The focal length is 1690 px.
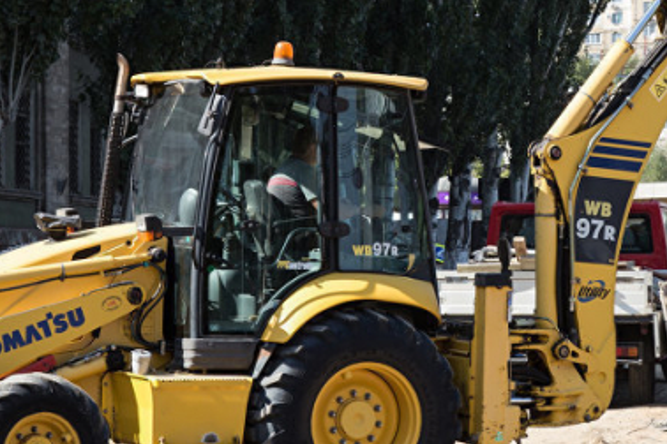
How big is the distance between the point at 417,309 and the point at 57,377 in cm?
224

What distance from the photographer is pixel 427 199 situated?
10670mm

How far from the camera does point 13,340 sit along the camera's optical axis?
996 cm

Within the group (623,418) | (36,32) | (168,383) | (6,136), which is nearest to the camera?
(168,383)

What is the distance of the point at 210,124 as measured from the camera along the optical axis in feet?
32.7

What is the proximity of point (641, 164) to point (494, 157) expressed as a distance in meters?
34.1

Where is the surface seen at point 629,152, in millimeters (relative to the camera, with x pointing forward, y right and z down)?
(11578, 2031, -480)

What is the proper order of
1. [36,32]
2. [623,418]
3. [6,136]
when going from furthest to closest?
[6,136] > [36,32] > [623,418]

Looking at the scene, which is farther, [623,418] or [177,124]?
[623,418]

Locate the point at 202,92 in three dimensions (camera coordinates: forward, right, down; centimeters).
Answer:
(1023, -79, -78)

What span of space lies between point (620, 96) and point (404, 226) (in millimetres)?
2065

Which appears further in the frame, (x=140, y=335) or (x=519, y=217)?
(x=519, y=217)

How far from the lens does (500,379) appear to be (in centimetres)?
1057

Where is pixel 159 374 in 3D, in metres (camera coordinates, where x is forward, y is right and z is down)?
(10.06, -1.03, 0.91)

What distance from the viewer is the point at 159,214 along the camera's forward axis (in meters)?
10.5

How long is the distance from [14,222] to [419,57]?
832cm

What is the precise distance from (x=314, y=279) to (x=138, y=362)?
1.16 metres

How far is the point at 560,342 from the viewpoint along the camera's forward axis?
36.4 ft

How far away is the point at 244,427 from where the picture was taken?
390 inches

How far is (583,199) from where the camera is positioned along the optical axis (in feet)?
37.3

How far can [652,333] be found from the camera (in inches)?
672

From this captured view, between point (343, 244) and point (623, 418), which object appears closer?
point (343, 244)

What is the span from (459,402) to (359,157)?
163 cm
